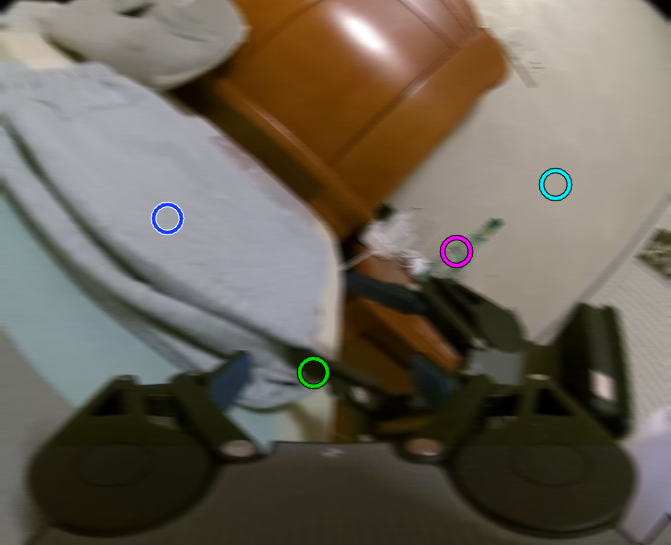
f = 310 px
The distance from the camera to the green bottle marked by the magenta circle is 64 centimeters.
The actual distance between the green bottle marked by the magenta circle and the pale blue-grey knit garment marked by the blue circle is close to 60 centimeters.
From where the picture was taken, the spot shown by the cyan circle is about 70 centimeters away.
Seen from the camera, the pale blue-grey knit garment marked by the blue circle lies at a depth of 18 centimeters.
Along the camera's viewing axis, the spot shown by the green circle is 17 centimeters out.
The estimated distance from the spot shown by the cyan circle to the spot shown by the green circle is 91 centimeters.
